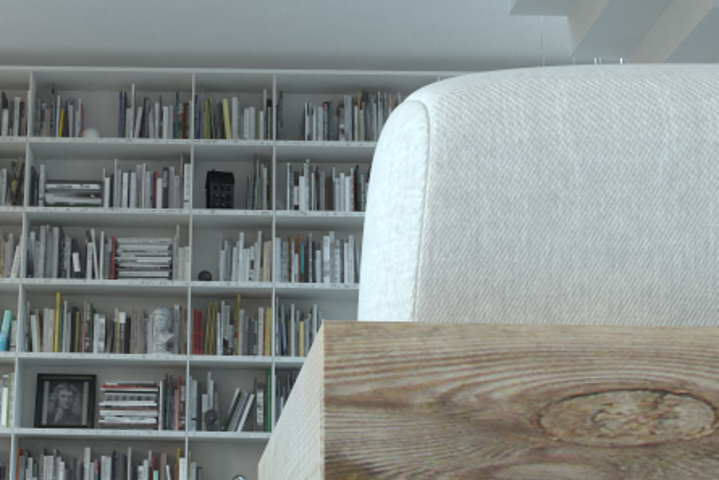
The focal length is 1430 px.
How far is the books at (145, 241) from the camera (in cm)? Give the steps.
Endpoints: (116, 241), (173, 242)
True span ≈ 29.2 cm
Apparent span = √((173 - 116)² + (242 - 241)²) = 57 px
Distance from the camera = focal length · true span / apparent span = 1430 · 29.2 / 57 = 732.6 cm
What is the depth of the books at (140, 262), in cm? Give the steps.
Endpoints: (115, 262), (172, 262)
True span ≈ 28.9 cm
Apparent span = 172 - 115 = 57 px
Distance from the camera = focal length · true span / apparent span = 1430 · 28.9 / 57 = 725.0 cm
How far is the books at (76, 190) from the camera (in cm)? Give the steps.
Endpoints: (45, 190), (101, 190)
True span ≈ 29.2 cm
Apparent span = 101 - 45 = 56 px
Distance from the camera = focal length · true span / apparent span = 1430 · 29.2 / 56 = 745.6 cm
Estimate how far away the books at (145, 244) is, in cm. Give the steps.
Endpoints: (116, 243), (173, 243)
True span ≈ 29.2 cm
Apparent span = 173 - 116 = 57 px
Distance from the camera = focal length · true span / apparent span = 1430 · 29.2 / 57 = 732.6 cm
